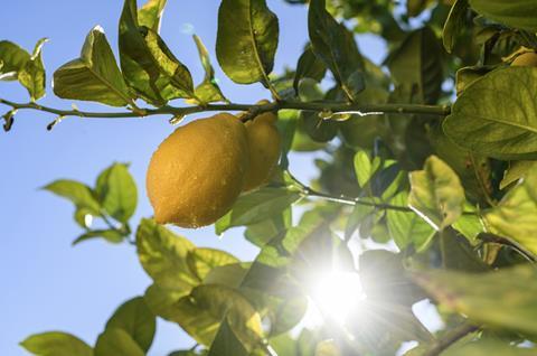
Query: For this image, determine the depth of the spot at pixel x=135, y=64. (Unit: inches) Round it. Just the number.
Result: 24
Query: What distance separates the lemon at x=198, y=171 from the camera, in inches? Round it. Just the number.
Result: 23
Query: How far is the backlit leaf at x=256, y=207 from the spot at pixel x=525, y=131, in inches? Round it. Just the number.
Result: 11
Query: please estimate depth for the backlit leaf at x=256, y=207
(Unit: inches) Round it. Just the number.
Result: 30
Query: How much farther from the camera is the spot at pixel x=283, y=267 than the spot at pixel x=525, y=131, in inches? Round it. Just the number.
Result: 6
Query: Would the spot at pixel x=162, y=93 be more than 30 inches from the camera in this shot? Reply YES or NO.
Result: NO.
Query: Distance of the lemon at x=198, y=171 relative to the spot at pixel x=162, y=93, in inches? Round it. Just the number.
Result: 3
